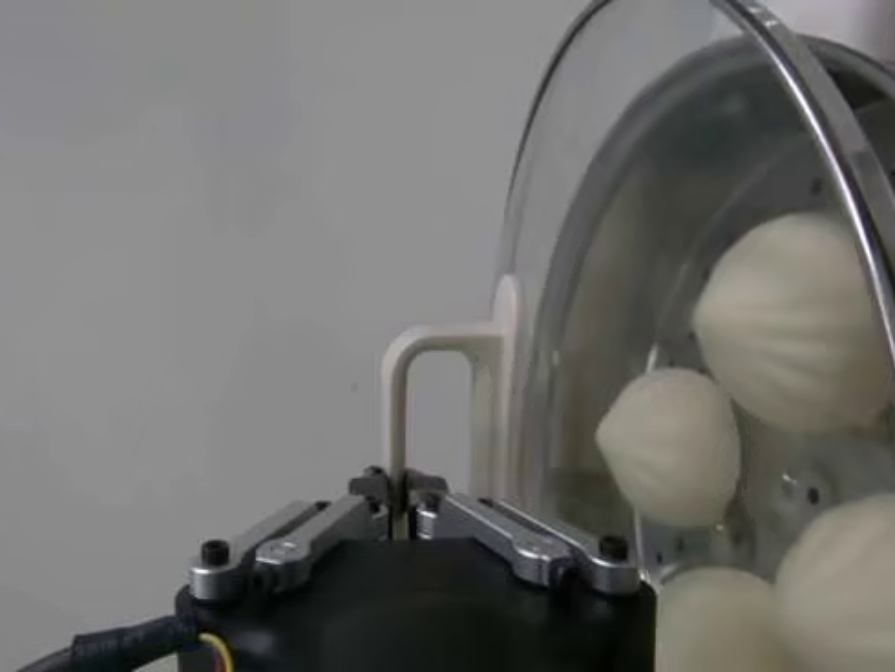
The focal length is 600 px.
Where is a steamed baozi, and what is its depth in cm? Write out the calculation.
Location: (669, 437)
Edges: (667, 369), (667, 525)
Span in pixels = 525 - 369 = 156 px
Physical span ~ 7.3 cm
Distance from the camera = focal length * physical span / span in pixels = 600 * 7.3 / 156 = 28.1 cm
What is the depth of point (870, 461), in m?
0.207
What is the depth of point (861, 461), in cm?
21.0
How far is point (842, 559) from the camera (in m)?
0.162
